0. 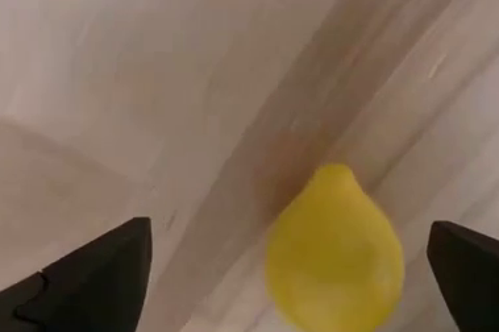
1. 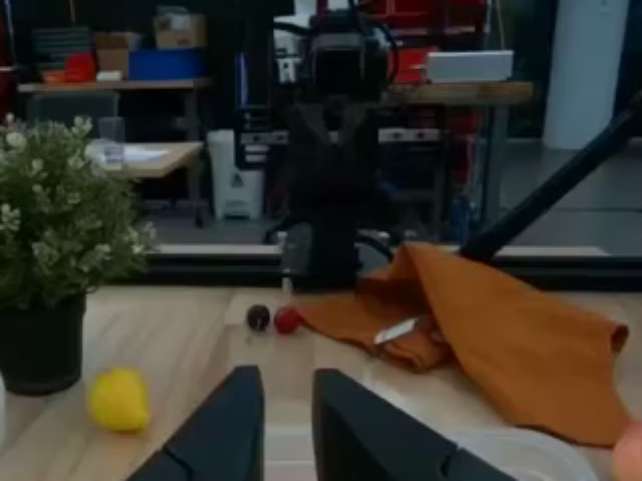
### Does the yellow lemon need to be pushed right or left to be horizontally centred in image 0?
left

